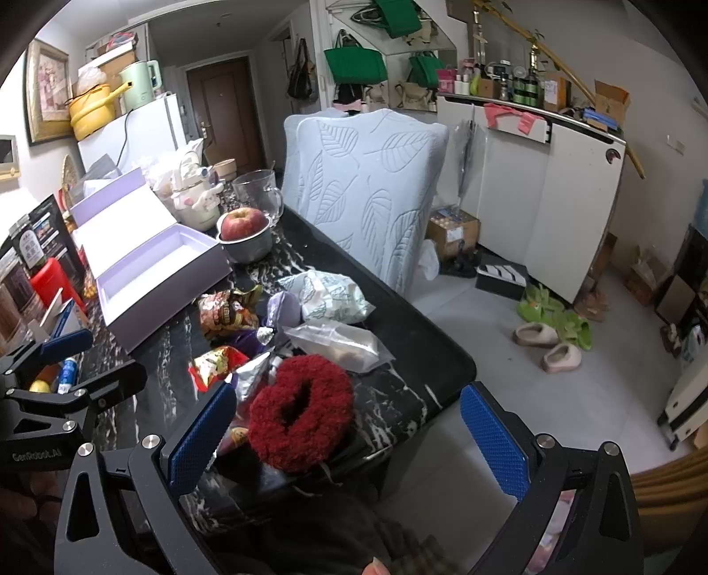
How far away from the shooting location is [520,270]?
4.284 ft

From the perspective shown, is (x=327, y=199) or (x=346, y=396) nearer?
(x=346, y=396)

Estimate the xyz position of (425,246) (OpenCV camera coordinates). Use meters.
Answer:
(0.444, -0.318, 1.499)

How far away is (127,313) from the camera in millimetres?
286

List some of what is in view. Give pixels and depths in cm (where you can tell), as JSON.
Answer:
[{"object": "clear bag", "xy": [336, 339]}, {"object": "fluffy red scrunchie", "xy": [301, 416], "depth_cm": 18.8}]

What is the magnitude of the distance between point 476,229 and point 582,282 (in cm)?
75.3

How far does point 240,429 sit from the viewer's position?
196mm

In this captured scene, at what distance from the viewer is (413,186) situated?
0.43 m

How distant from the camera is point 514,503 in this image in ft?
1.94

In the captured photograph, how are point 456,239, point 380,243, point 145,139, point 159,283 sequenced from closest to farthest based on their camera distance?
point 159,283 < point 380,243 < point 145,139 < point 456,239

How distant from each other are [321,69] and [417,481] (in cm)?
244.4

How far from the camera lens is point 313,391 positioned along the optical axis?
0.678 feet

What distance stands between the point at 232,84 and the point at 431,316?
3913mm

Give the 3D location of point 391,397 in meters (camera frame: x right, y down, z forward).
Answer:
(0.040, 0.089, 0.241)

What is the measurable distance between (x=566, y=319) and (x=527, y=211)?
2.009 feet

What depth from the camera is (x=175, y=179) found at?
450 millimetres

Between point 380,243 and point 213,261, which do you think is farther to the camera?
point 380,243

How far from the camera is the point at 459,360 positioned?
264 millimetres
